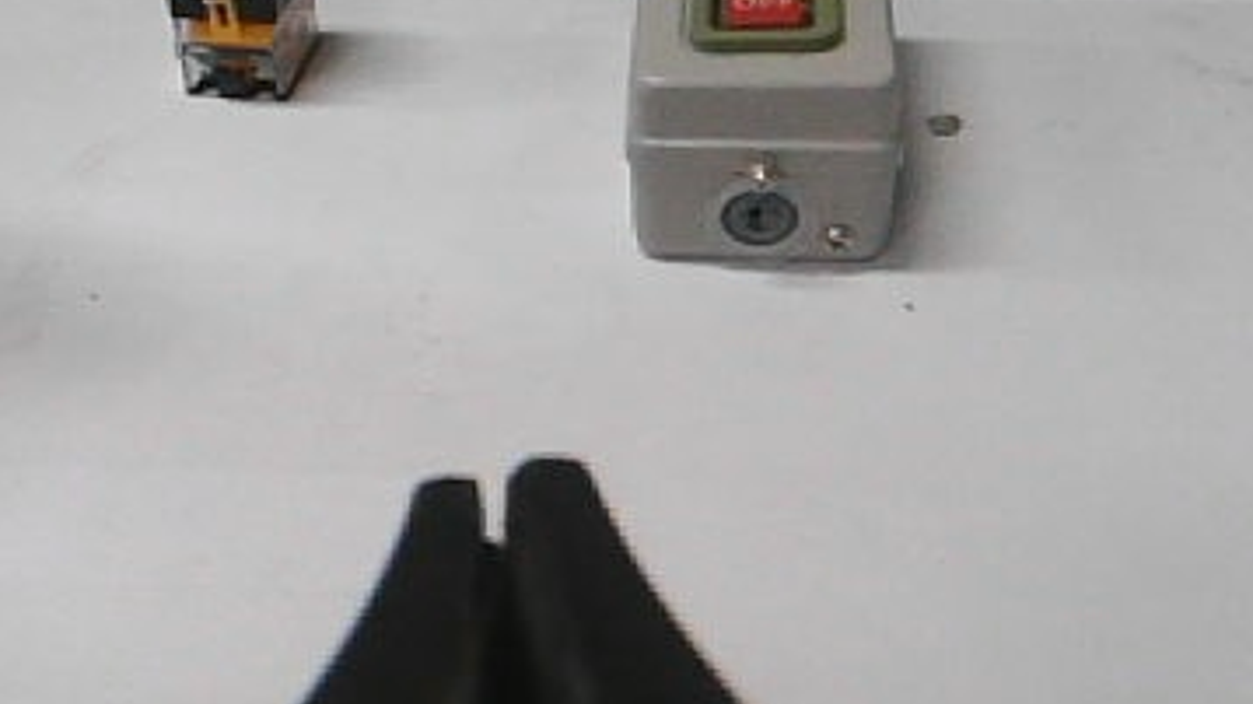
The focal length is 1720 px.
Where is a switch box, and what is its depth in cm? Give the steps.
Position in the image: (764, 75)
Edges: (631, 70), (897, 70)
Span in pixels = 897 − 631 = 266 px
Physical span ≈ 5.6 cm
Depth = focal length × physical span / span in pixels = 1720 × 5.6 / 266 = 36.2 cm
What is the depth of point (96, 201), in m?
0.427
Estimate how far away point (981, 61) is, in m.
0.456
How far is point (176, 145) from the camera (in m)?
0.446
